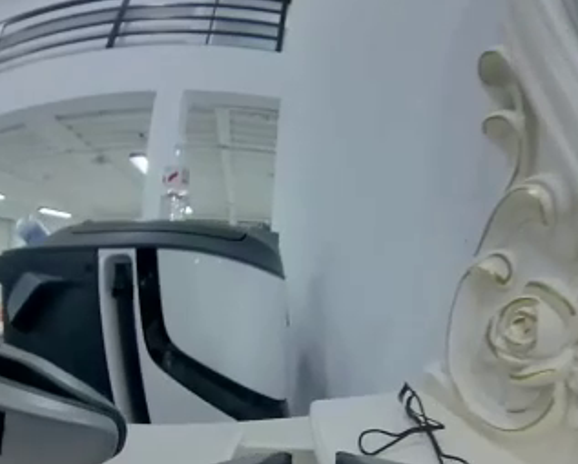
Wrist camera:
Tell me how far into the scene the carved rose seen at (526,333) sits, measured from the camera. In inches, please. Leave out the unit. 5.1
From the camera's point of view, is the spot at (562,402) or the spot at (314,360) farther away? spot at (314,360)
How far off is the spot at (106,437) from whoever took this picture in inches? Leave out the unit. 3.4
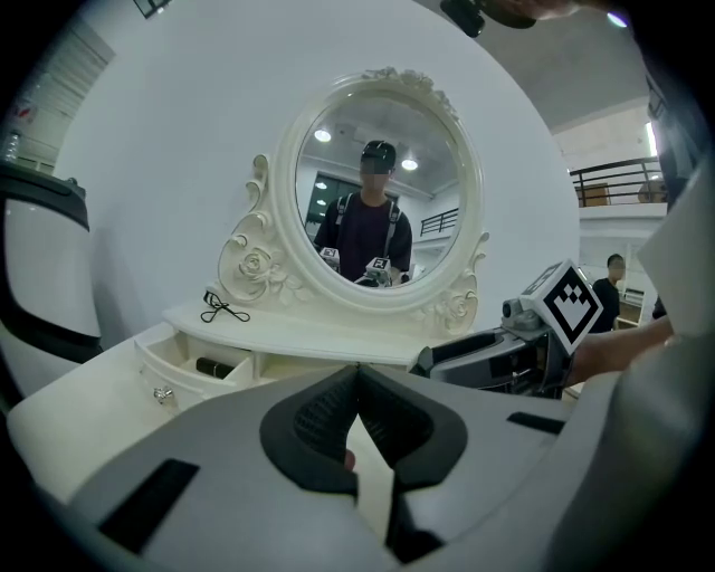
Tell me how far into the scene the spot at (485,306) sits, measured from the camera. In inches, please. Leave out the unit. 18.2
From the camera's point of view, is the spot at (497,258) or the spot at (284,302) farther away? spot at (497,258)
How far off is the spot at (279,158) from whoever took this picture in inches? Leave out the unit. 11.2
